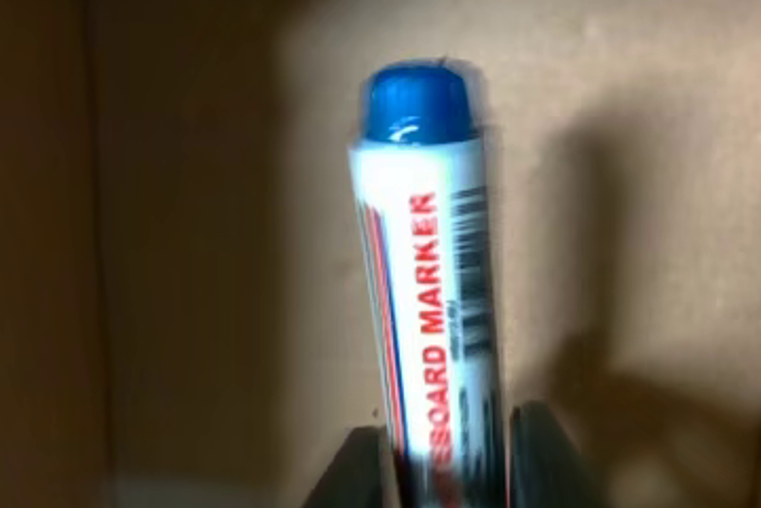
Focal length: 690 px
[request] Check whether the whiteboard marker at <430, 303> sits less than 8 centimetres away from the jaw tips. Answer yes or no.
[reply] yes
